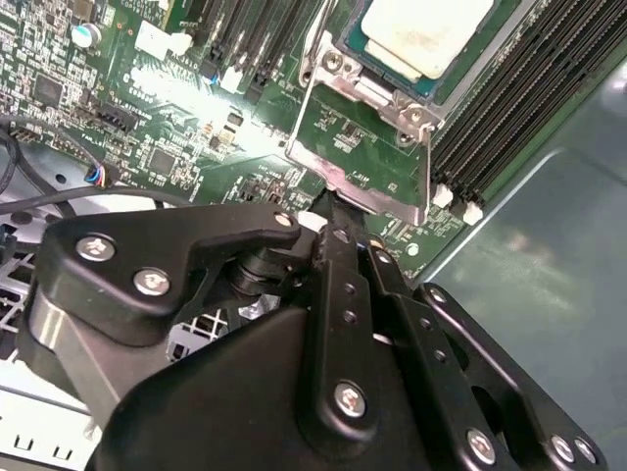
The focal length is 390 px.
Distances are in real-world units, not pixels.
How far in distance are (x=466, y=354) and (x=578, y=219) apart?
10.5 centimetres

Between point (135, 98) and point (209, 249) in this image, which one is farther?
point (135, 98)

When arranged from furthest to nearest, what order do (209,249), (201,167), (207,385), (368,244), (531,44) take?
(201,167), (531,44), (368,244), (209,249), (207,385)

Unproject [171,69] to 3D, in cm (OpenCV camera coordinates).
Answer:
(-6.3, -7.4, 17.5)

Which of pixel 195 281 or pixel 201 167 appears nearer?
pixel 195 281

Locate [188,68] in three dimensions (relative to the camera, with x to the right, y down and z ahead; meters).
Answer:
(-0.056, -0.075, 0.174)

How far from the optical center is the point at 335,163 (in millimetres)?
200

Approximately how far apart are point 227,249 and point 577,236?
161 millimetres

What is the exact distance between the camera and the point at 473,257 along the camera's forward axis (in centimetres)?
21.0

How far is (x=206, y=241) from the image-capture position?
0.087 metres

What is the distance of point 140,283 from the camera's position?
0.221ft

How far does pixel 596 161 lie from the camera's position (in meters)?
0.167

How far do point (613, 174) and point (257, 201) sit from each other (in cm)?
16.3

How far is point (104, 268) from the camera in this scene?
0.217ft

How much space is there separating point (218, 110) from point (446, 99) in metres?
0.107

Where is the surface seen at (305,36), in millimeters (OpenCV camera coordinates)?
(-3, -85, 167)

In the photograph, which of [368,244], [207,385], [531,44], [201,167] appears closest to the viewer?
[207,385]

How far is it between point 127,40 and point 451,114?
150 mm

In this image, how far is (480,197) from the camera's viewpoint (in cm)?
19.8

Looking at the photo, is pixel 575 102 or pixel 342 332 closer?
pixel 342 332

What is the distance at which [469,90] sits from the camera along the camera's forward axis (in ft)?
0.588

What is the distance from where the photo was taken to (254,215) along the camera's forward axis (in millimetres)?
107

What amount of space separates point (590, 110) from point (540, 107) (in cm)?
2.2
